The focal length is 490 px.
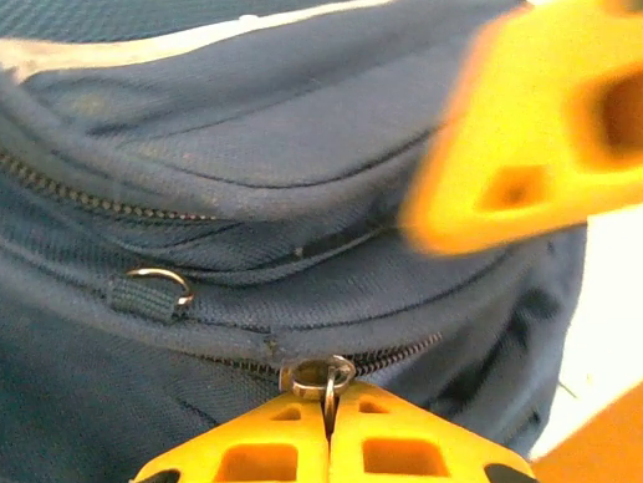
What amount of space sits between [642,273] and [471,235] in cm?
36.8

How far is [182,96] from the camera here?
0.099 m

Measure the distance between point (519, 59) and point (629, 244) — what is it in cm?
37.1

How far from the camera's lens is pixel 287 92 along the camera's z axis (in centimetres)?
11.7

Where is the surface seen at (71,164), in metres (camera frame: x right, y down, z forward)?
(-0.043, -0.013, 0.082)

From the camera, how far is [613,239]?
1.169ft

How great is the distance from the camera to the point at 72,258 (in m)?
0.087

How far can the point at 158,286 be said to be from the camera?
3.43 inches

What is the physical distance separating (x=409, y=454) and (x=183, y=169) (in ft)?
0.196

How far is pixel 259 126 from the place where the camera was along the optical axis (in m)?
0.103

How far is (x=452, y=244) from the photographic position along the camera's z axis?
2.68 inches

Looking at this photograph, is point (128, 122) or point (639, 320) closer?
point (128, 122)

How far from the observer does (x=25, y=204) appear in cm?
8.7

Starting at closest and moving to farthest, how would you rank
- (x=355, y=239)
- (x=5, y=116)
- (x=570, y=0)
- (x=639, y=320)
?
(x=570, y=0) < (x=5, y=116) < (x=355, y=239) < (x=639, y=320)

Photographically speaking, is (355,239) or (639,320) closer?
(355,239)

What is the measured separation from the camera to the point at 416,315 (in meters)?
0.099

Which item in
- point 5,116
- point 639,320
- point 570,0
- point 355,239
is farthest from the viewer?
point 639,320

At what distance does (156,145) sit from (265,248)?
28 mm

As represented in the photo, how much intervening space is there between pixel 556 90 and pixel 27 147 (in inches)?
3.25

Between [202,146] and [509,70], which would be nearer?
[509,70]

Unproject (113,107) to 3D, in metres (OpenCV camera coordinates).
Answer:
(-0.039, -0.025, 0.091)

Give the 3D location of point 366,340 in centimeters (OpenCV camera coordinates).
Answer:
(0.8, 1.8, 9.1)
